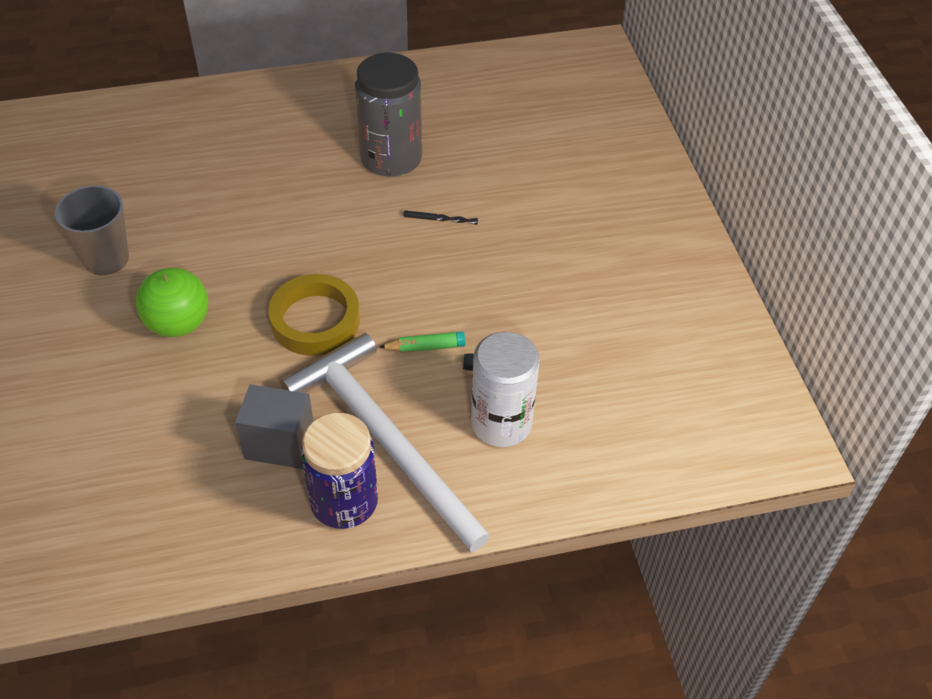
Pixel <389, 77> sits 1.340 m from the camera.
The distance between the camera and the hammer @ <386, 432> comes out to 1.164 m.
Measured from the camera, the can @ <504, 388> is 1.097 m away.
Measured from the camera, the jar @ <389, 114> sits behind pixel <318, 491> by 0.284 m.
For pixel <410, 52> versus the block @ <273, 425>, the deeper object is pixel <410, 52>.
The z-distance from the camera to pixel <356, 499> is 1.079 m.
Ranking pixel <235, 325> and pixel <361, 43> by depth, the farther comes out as pixel <361, 43>.
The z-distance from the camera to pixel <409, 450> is 1.150 m.
